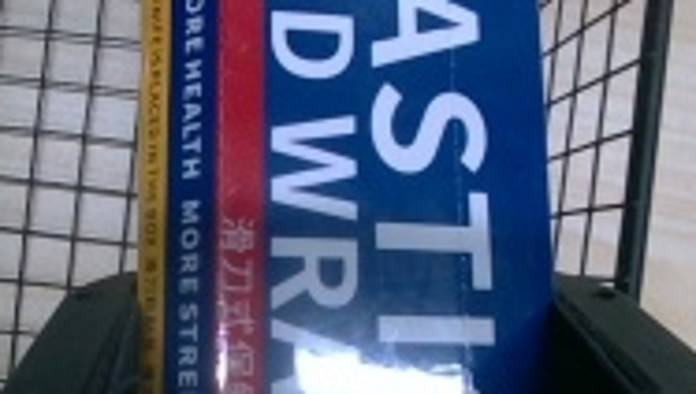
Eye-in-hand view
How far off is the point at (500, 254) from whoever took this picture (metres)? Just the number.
0.093

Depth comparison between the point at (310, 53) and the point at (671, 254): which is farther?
point at (671, 254)

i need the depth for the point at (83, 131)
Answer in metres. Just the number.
0.207

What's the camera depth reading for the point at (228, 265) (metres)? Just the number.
0.085

